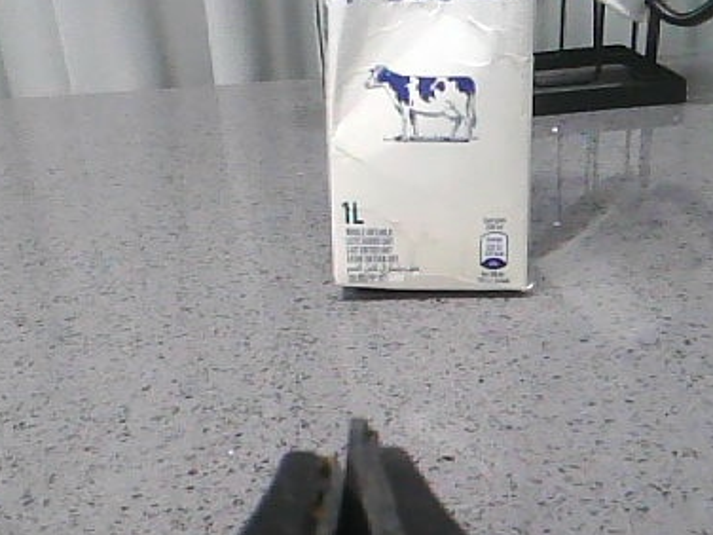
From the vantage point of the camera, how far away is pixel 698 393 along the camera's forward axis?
11.20 inches

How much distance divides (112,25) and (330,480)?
2.318 ft

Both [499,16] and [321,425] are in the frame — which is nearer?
[321,425]

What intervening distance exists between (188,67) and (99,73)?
72 mm

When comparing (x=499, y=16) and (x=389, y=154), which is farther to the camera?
(x=389, y=154)

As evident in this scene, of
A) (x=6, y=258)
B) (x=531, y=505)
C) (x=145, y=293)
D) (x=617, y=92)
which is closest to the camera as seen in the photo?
(x=531, y=505)

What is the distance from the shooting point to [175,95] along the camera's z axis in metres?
0.736

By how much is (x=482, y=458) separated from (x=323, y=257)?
165 mm

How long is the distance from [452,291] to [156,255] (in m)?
0.144

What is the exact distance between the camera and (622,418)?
27.4 cm

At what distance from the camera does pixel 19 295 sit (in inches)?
15.55

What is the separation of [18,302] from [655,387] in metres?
0.254

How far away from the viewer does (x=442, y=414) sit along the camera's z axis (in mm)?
283

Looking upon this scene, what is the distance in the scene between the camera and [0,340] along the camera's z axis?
0.354 m

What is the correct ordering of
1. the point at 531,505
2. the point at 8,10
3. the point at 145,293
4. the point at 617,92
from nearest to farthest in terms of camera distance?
the point at 531,505 < the point at 145,293 < the point at 617,92 < the point at 8,10

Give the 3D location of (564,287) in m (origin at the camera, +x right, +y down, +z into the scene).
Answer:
(0.080, 0.008, 0.360)

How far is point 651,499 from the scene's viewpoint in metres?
0.239

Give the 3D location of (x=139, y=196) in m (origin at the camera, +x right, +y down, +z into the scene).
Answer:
(-0.118, -0.039, 0.507)

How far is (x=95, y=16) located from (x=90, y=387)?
510 mm

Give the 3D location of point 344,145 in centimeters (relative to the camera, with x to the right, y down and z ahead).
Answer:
(-0.4, -4.4, 33.7)

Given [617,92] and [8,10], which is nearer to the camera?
[617,92]

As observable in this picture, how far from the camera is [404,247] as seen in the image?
349 millimetres

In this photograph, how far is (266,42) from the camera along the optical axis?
76.7 cm
